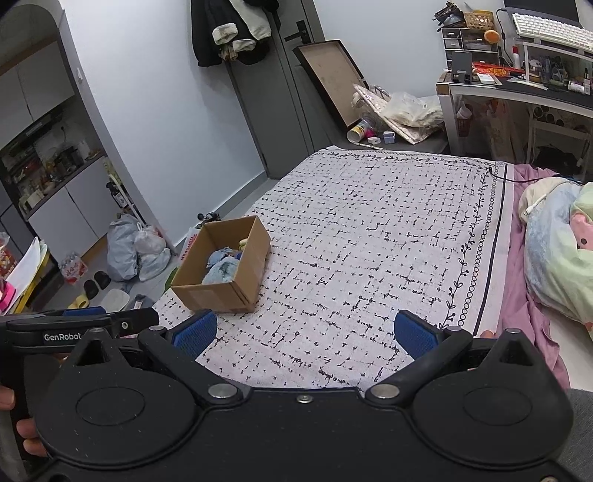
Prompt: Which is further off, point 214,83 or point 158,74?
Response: Point 214,83

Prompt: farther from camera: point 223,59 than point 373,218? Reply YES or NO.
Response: YES

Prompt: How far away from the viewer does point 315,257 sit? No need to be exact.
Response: 56 cm

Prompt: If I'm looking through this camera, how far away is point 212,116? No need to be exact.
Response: 154 cm

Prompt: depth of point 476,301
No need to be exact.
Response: 37 cm

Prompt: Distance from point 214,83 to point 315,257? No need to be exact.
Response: 151 cm

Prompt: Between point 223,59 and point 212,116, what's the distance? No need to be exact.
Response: 38 cm

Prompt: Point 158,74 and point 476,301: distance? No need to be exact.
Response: 170 cm

